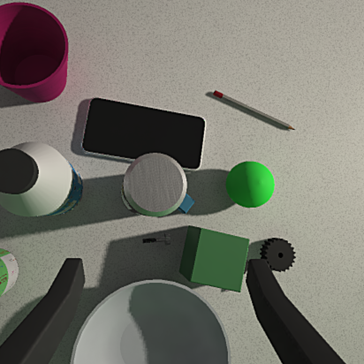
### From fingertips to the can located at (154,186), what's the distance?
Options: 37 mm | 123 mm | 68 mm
123 mm

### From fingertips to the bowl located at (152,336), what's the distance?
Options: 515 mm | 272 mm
272 mm

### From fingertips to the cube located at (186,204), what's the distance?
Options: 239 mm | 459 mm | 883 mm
239 mm

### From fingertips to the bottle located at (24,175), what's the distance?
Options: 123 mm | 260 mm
123 mm

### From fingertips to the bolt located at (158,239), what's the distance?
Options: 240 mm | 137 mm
240 mm

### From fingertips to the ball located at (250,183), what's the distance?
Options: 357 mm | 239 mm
239 mm

